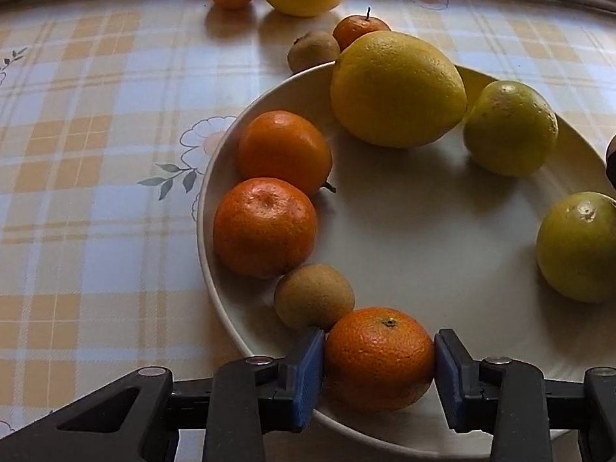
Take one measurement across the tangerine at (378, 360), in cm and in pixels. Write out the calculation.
Real size ≈ 3.1 cm
Edges: (376, 412), (382, 307)
Size in the image = sqrt((382 - 376)^2 + (412 - 307)^2) = 105 px
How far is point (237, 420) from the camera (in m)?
0.08
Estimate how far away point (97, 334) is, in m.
0.17
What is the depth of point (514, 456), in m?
0.07
